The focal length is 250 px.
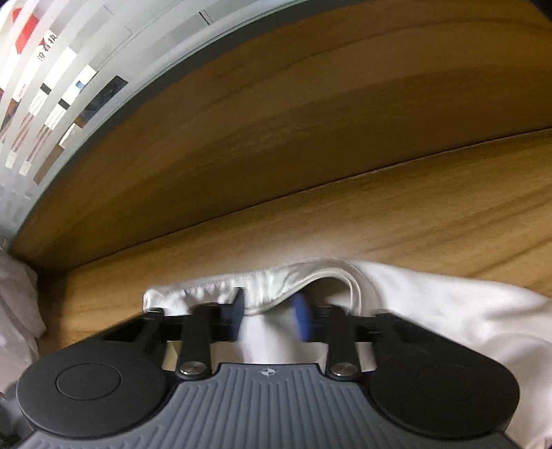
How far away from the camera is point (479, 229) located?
0.12 meters

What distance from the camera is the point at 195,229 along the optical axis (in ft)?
0.78

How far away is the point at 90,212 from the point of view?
0.21 metres

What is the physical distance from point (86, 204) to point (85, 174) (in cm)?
4.9

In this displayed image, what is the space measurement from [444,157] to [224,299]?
181mm

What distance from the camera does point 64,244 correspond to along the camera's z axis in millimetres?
278

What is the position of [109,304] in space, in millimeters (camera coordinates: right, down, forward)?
(-189, 85, 259)

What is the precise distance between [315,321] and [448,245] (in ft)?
0.32

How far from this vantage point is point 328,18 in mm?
82

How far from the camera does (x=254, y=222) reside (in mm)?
205

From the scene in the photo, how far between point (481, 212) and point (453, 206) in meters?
0.02

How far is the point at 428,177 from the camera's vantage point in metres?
0.15

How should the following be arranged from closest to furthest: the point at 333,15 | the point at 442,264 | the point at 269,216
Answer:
the point at 333,15 → the point at 442,264 → the point at 269,216

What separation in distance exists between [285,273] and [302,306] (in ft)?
0.13

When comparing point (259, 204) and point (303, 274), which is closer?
point (303, 274)

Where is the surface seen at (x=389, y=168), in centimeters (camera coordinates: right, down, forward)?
(8.5, -4.6, 16.4)

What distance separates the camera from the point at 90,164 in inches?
6.29

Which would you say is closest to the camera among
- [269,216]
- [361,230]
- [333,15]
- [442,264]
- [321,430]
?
[321,430]

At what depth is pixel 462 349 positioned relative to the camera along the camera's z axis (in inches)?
2.13

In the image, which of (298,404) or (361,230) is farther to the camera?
(361,230)

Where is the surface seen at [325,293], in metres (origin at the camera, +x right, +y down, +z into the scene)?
(0.033, 0.035, 0.144)

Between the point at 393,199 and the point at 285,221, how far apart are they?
8.0cm

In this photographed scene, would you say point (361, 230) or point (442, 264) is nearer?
point (442, 264)
